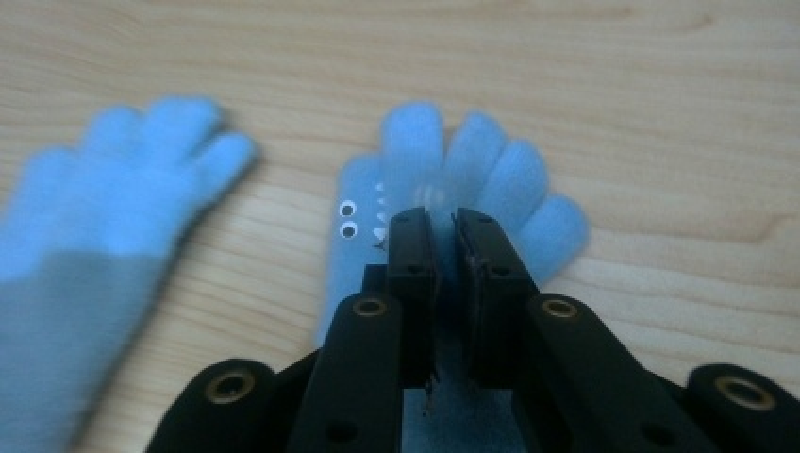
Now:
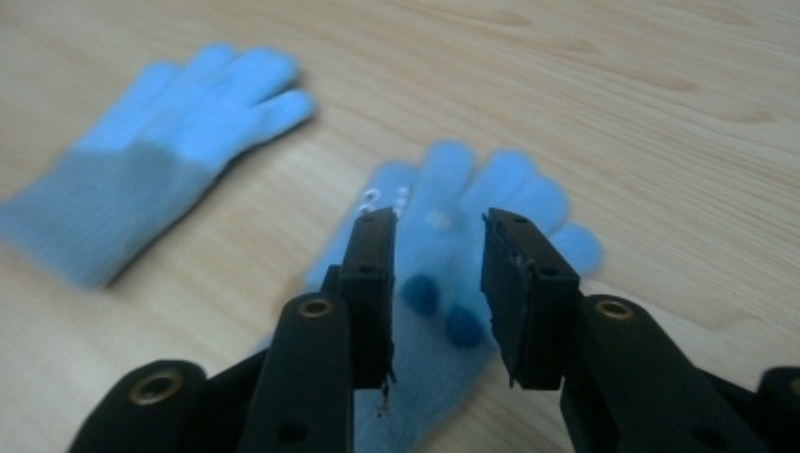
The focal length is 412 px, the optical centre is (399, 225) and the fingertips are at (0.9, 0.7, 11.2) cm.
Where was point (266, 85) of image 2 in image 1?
[191, 139]
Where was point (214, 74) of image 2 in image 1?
[122, 145]
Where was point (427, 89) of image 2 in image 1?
[371, 89]
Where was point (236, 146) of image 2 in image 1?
[179, 220]
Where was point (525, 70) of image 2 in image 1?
[465, 40]
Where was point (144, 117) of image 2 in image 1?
[50, 223]
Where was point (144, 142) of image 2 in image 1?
[60, 253]
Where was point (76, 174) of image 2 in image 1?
out of view
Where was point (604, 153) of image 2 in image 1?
[579, 101]
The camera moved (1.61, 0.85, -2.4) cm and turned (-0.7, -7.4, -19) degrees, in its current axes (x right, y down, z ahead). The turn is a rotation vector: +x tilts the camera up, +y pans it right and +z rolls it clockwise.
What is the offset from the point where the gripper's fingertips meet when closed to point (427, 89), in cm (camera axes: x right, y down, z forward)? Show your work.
Match in image 1: (371, 89)
Lens distortion: small
Without the rotation = (371, 89) rotated by (0.7, 7.4, 19) degrees = (470, 90)
Parallax in x = 470 − 427 = 43 px
Pixels from centre = 470 − 399 = 71 px
Depth = (focal length × move right − pixels from centre × move ahead) ÷ parallax = (412 × 1.61 − 71 × (-2.4)) ÷ 43 = (663.32 − (-170.4)) ÷ 43 = 833.72 ÷ 43 = 19.4 cm
Right of the camera = (x − centre x) × depth ÷ focal length = (427 − 399) × 19.4 ÷ 412 = 1.3 cm
Down from the camera = (y − centre y) × depth ÷ focal length = (89 − 225) × 19.4 ÷ 412 = -6.4 cm
Offset = (right, down, depth) − fingertips = (1.3, -6.4, 19.4) − (0.9, 0.7, 11.2) = (0.4, -7.1, 8.2) cm
If I closed now, would that point be between the fingertips? no
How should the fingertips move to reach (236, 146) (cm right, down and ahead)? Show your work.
Match in image 1: (179, 220)
Lens distortion: small
Without the rotation = (179, 220) rotated by (0.7, 7.4, 19) degrees = (256, 156)
Parallax in x = 256 − 236 = 20 px
Pixels from centre = 256 − 399 = -143 px
Depth = (focal length × move right − pixels from centre × move ahead) ÷ parallax = (412 × 1.61 − (-143) × (-2.4)) ÷ 20 = (663.32 − 343.2) ÷ 20 = 320.12 ÷ 20 = 16.0 cm
Right of the camera = (x − centre x) × depth ÷ focal length = (236 − 399) × 16.0 ÷ 412 = -6.3 cm
Down from the camera = (y − centre y) × depth ÷ focal length = (146 − 225) × 16.0 ÷ 412 = -3.1 cm
Offset = (right, down, depth) − fingertips = (-6.3, -3.1, 16.0) − (0.9, 0.7, 11.2) = (-7.2, -3.8, 4.8) cm
If I closed now, would that point be between the fingertips? no
